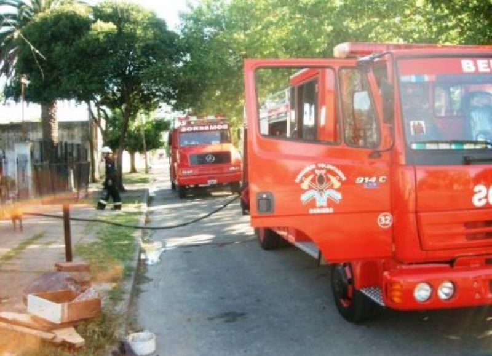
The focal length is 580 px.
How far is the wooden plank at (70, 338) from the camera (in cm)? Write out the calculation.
Edge pixels: (54, 341), (85, 341)
Physical size ≈ 26.0 cm
Apparent size = 85 - 54 = 31 px
Depth = focal length · physical size / apparent size = 580 · 26.0 / 31 = 486.5 cm
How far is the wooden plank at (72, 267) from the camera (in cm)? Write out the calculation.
Edge pixels: (54, 266), (89, 266)
Physical size ≈ 39.1 cm
Apparent size = 89 - 54 = 35 px
Depth = focal length · physical size / apparent size = 580 · 39.1 / 35 = 647.9 cm
